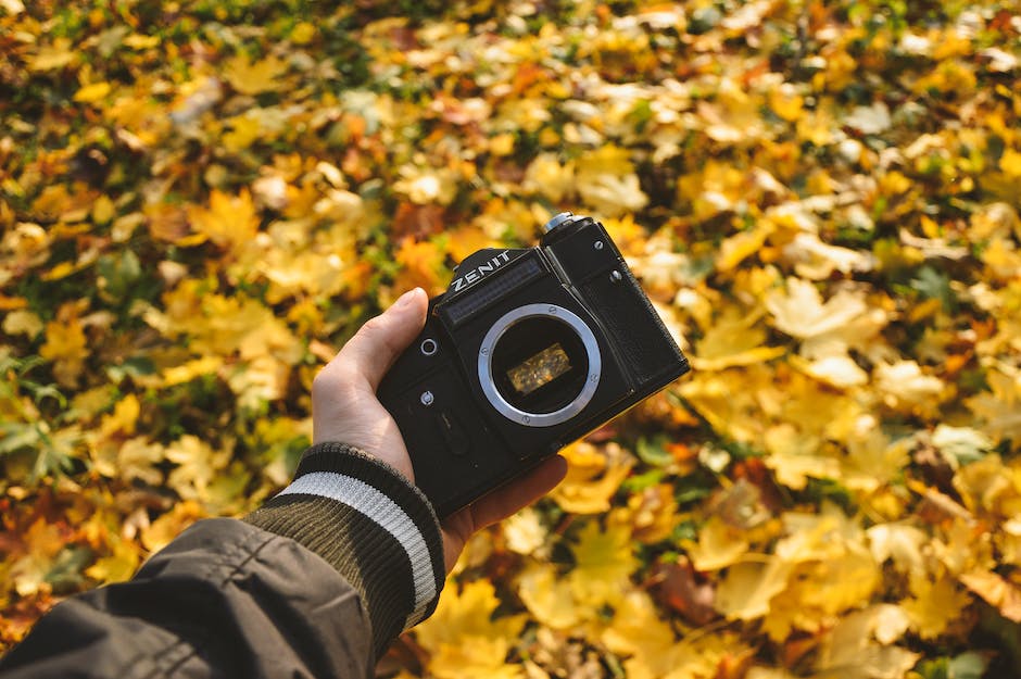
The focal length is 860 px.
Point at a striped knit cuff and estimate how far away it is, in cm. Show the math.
Position in the image: (364, 533)
Opposite edges: (301, 462), (433, 607)
Span in the image = sqrt((433 - 301)**2 + (607 - 462)**2) = 196 px
Real span ~ 8.2 cm
Distance from the camera = focal length * real span / span in the image = 860 * 8.2 / 196 = 36.0 cm
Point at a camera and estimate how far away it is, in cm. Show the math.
Position in the image: (526, 360)
Opposite edges: (411, 457), (630, 271)
Span in the image = sqrt((630 - 411)**2 + (457 - 271)**2) = 287 px
Real span ~ 13.3 cm
Distance from the camera = focal length * real span / span in the image = 860 * 13.3 / 287 = 39.9 cm
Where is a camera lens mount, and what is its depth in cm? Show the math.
Position in the image: (539, 365)
Opposite edges: (492, 405), (585, 324)
Span in the image = sqrt((585 - 492)**2 + (405 - 324)**2) = 123 px
Real span ~ 5.8 cm
Distance from the camera = focal length * real span / span in the image = 860 * 5.8 / 123 = 40.6 cm
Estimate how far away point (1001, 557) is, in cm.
44.2
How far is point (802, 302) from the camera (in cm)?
53.2
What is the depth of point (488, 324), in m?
0.399
